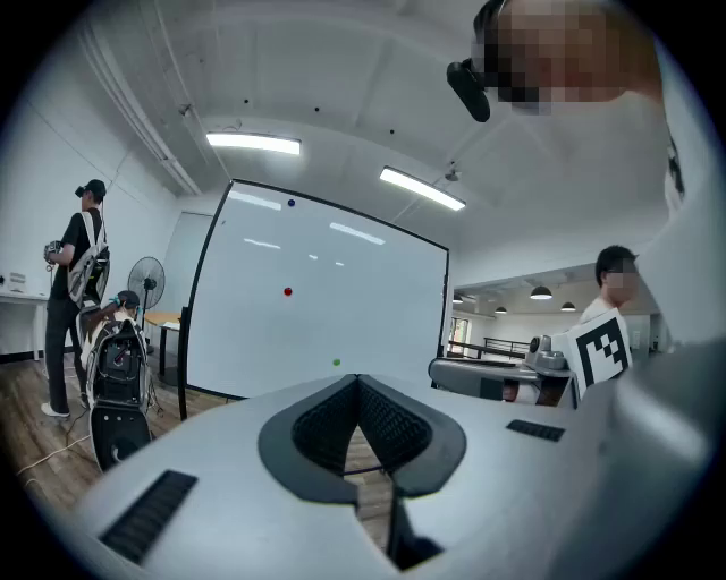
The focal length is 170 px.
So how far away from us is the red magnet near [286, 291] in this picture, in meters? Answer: Approximately 0.620 m.
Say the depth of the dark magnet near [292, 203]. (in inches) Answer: Approximately 25.4 in.
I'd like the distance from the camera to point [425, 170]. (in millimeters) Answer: Approximately 2303 mm.
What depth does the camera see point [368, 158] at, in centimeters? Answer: Approximately 226.1 cm.
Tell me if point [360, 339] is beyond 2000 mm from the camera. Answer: No.
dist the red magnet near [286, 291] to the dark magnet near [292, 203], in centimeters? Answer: Approximately 37.4 cm.
